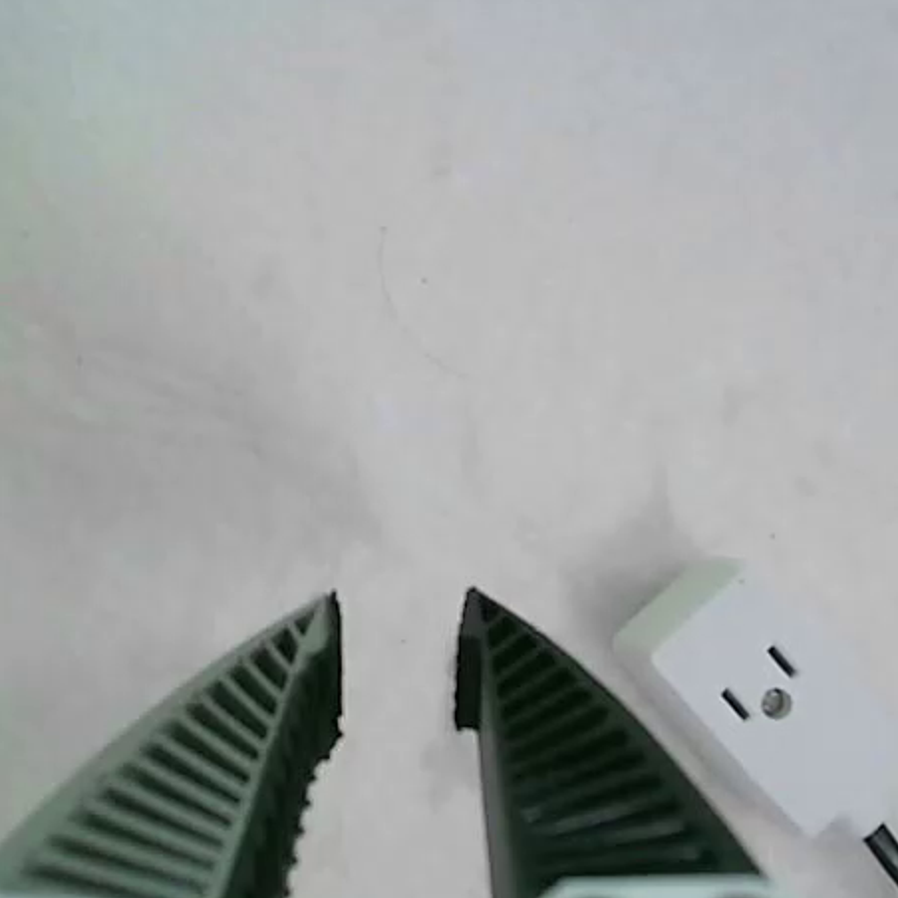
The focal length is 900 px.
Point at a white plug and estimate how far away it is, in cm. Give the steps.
Location: (765, 694)
Opposite edges: (663, 592), (883, 811)
Span in pixels = sqrt((883 - 663)^2 + (811 - 592)^2) = 310 px
Real span: about 5.5 cm
Distance = focal length * real span / span in pixels = 900 * 5.5 / 310 = 16.0 cm
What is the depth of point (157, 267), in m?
0.172
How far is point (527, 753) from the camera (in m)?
0.098
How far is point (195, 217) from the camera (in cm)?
17.3
